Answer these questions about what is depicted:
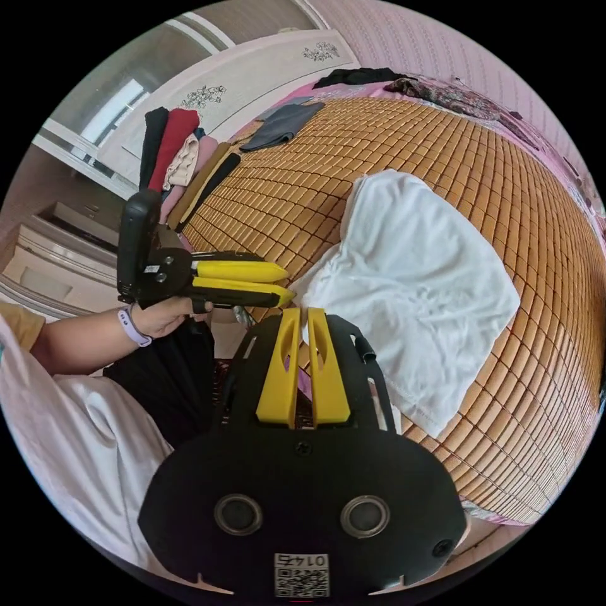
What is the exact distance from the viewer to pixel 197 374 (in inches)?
9.96

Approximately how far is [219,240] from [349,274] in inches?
11.13

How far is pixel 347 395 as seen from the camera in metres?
0.064

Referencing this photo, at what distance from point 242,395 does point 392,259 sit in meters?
0.162

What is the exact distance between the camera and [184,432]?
16.5cm

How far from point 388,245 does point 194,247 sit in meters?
0.420

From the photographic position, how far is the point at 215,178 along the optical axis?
15.78 inches

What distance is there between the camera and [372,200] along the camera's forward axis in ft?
0.453

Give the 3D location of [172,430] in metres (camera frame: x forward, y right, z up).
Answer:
(0.154, -0.166, -0.151)

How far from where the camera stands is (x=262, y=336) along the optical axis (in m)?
0.091

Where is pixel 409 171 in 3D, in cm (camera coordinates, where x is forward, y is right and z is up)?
(20.3, 16.9, 22.3)

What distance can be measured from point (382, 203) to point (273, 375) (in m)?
0.163

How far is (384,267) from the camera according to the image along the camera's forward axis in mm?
161

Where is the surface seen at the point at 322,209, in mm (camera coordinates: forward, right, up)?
(242, 27, 151)

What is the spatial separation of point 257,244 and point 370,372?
0.868 feet

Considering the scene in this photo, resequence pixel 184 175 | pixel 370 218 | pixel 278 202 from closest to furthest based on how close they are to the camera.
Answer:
1. pixel 370 218
2. pixel 278 202
3. pixel 184 175

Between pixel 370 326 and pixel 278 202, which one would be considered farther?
pixel 278 202

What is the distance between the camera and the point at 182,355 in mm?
243

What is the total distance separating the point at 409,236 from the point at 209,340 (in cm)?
35.1

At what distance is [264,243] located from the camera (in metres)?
0.268

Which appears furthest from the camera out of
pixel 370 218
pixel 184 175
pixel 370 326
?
pixel 184 175

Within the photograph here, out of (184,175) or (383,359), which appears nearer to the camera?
(383,359)

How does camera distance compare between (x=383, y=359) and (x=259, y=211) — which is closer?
(x=383, y=359)
